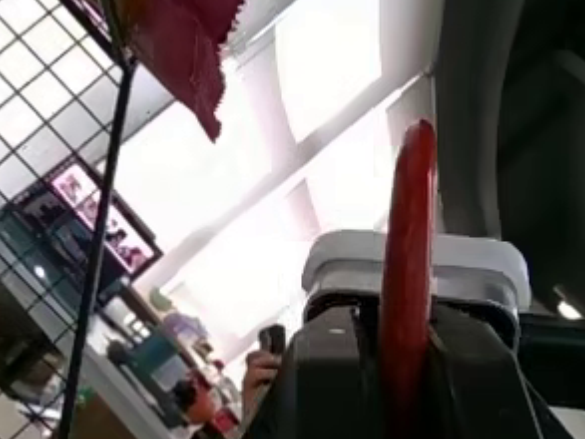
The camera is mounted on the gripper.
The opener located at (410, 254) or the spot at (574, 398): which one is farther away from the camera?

The spot at (574, 398)

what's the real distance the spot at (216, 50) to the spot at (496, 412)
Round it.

About 12 cm

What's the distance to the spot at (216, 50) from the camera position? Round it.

About 17 cm

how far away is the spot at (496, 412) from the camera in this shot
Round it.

About 7 cm

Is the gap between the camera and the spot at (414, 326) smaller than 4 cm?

No

